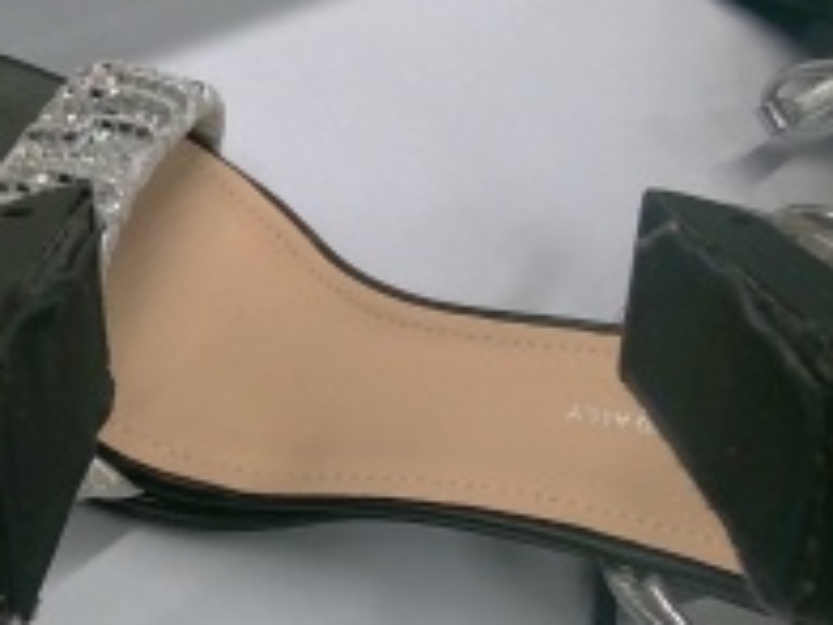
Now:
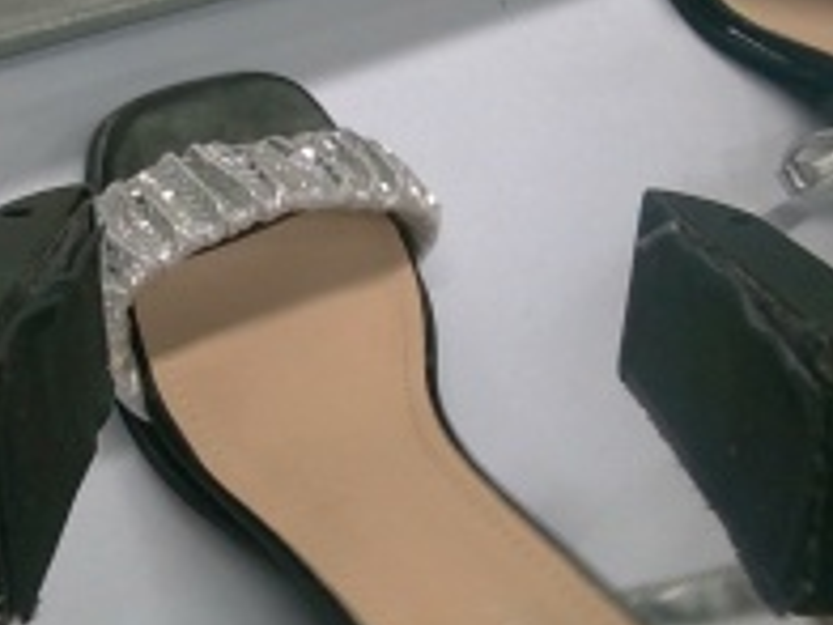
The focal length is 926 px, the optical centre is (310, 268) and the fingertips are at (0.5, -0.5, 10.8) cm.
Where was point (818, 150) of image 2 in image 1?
[801, 84]
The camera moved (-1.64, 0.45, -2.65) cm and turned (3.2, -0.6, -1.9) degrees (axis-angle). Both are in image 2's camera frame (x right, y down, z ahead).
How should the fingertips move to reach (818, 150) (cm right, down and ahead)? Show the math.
In image 1: (801, 84)
Lens distortion: small
With the camera's turn undone = (801, 84) rotated by (-3.2, 0.6, 1.9) degrees = (814, 153)
Parallax in x = 814 − 818 = -4 px, too small to triangulate
Estimated depth ≈ 29.5 cm
Right of the camera = (x − centre x) × depth / focal length = (818 − 310) × 29.5 / 926 = 16.2 cm
Down from the camera = (y − centre y) × depth / focal length = (150 − 268) × 29.5 / 926 = -3.8 cm
Offset = (right, down, depth) − fingertips = (16.2, -3.8, 29.5) − (0.5, -0.5, 10.8) = (15.7, -3.3, 18.7) cm
Is that point where the fingertips would close? no
